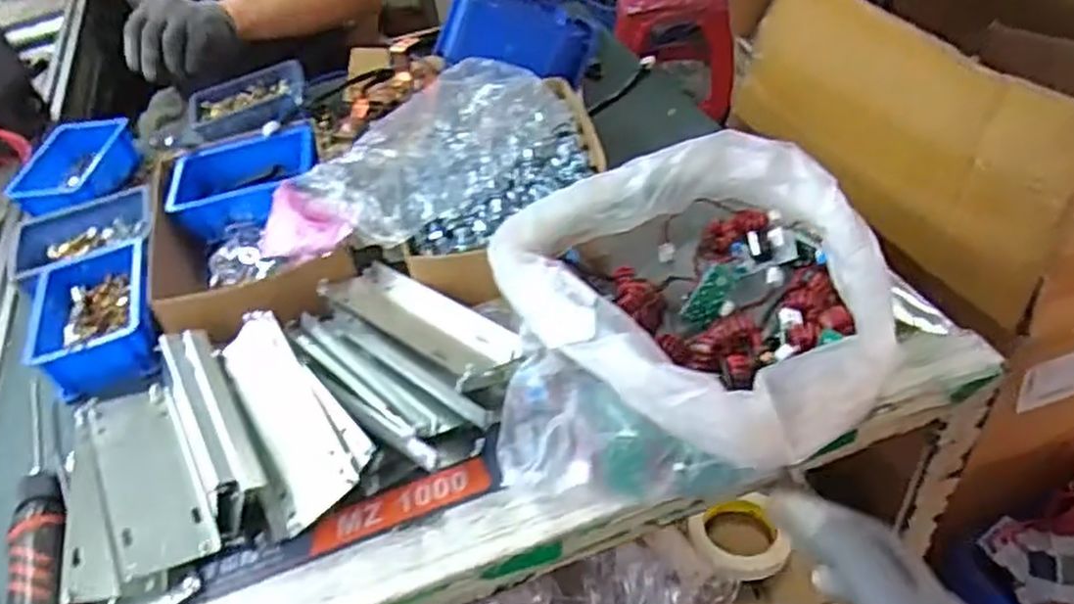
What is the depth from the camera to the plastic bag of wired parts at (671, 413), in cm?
56.1
